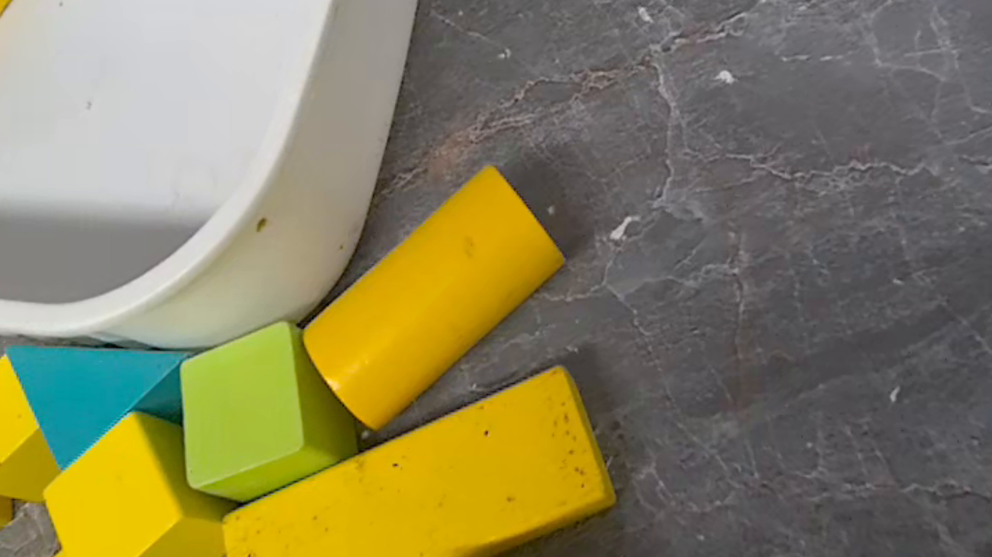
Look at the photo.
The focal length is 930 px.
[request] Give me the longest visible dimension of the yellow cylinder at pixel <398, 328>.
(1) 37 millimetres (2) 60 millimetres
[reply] 2
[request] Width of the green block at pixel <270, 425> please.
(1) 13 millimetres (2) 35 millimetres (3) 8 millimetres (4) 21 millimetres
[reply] 2
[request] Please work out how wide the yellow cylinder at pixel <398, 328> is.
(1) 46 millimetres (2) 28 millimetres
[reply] 2
